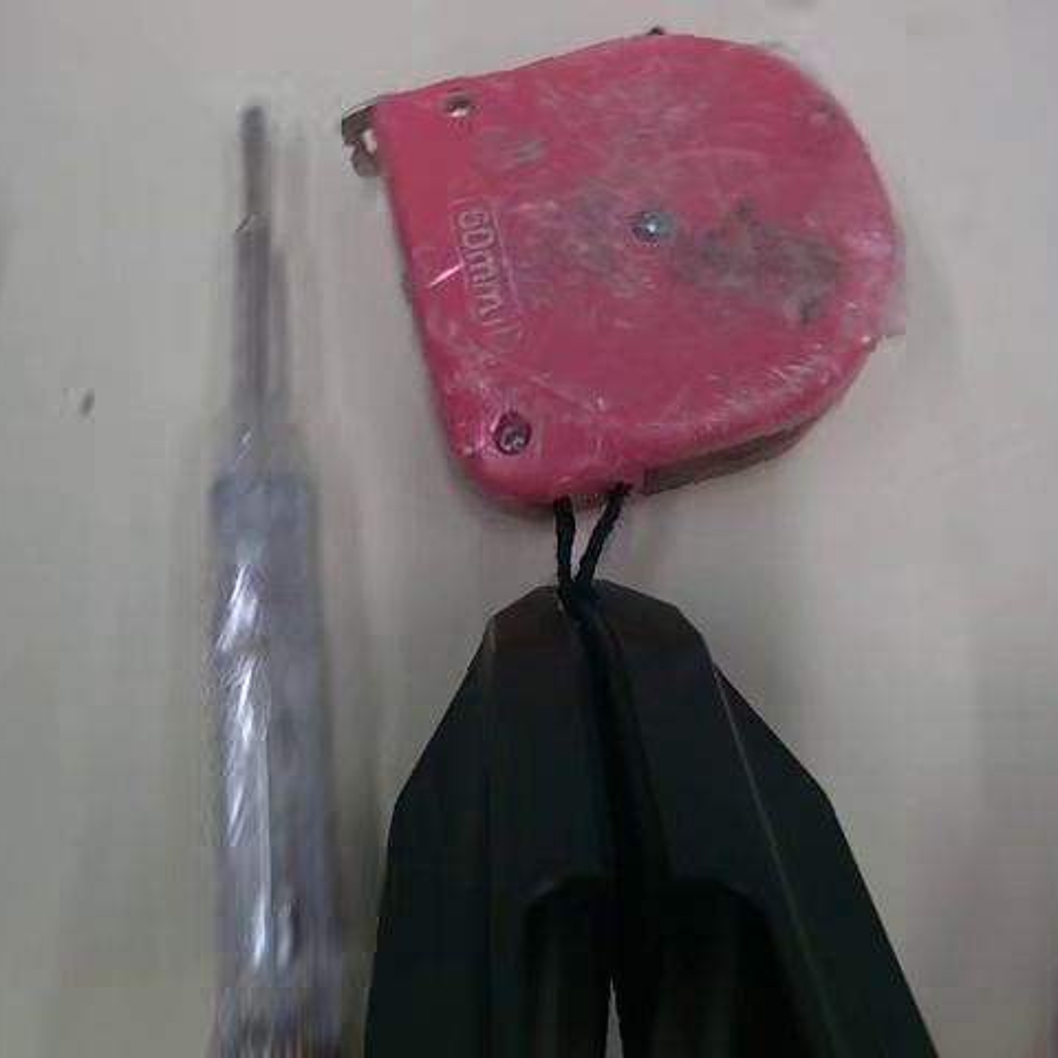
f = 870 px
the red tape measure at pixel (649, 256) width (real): 6.0 cm
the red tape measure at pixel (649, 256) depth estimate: 10.3 cm
